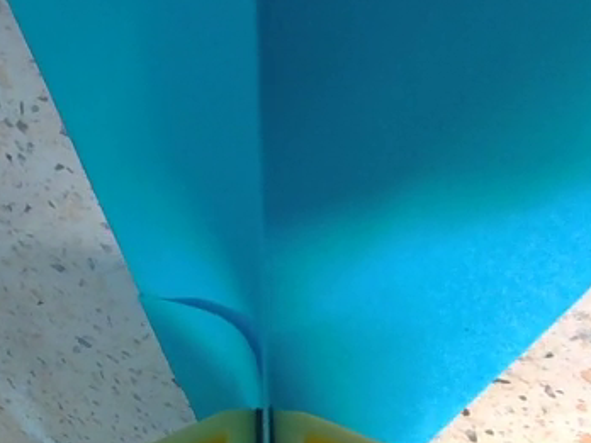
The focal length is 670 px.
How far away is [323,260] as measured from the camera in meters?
0.117

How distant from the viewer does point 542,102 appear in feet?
0.290

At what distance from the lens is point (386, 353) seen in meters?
0.124

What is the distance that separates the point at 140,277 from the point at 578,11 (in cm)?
10.6

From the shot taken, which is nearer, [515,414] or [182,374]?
[515,414]

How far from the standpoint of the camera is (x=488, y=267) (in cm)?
10.6

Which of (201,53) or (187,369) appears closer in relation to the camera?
(201,53)

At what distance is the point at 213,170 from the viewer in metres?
0.117

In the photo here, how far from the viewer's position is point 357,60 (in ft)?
0.308

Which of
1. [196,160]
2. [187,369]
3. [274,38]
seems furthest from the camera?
[187,369]

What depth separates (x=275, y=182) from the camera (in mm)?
112

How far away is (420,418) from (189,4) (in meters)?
0.090

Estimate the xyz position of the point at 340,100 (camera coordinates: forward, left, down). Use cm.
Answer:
(9.8, -0.7, -1.8)

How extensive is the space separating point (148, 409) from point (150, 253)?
64 mm

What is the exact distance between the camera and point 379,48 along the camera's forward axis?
9.2 centimetres

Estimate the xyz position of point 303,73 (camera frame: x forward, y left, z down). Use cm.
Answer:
(9.8, -0.1, -2.2)

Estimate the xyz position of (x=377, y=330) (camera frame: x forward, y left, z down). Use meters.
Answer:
(0.121, -0.015, 0.019)

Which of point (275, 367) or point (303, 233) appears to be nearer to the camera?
point (303, 233)

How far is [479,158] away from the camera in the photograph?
96mm

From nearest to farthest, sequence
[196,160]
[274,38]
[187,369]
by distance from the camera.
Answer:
[274,38] → [196,160] → [187,369]

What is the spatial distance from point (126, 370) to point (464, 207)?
11.4cm

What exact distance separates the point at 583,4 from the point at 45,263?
13.5 centimetres

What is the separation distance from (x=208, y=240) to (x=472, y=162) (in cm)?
5.5
